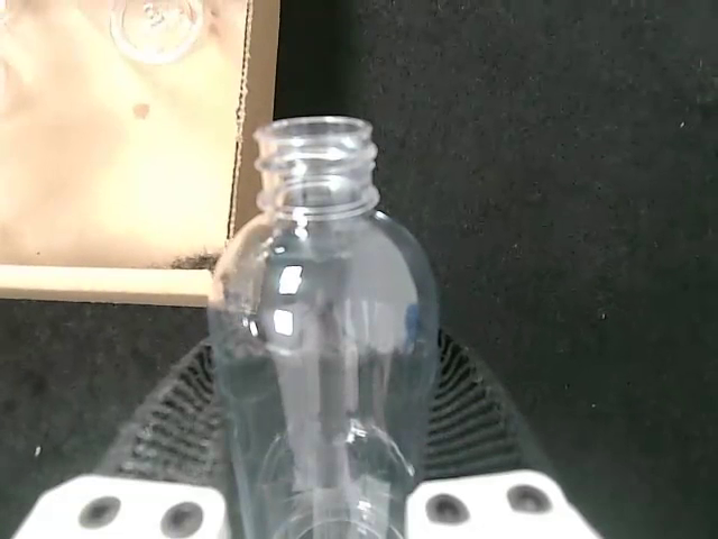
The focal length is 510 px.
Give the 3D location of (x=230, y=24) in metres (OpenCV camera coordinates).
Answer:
(-0.047, -0.092, 0.198)

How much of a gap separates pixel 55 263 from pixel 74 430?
2.37 inches

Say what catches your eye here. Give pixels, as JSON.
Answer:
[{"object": "uncapped bottle", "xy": [324, 325]}]

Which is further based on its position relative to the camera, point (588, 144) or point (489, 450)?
point (588, 144)

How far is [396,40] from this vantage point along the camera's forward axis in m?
0.199

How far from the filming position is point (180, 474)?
104 millimetres

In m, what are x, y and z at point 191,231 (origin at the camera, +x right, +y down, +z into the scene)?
(-0.058, -0.011, 0.184)

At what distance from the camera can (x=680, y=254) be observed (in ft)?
0.587

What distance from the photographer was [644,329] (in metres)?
0.175

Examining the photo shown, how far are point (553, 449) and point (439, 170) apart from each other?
10.4 centimetres

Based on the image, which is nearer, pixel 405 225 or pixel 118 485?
pixel 118 485

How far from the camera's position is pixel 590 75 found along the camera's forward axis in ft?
0.628

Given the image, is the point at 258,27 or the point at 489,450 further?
the point at 258,27

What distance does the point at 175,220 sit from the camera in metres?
0.186

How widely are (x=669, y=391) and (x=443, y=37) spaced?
0.151m

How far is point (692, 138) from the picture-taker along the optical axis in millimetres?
185

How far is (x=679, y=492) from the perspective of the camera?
166 mm

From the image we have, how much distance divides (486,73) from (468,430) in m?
0.139
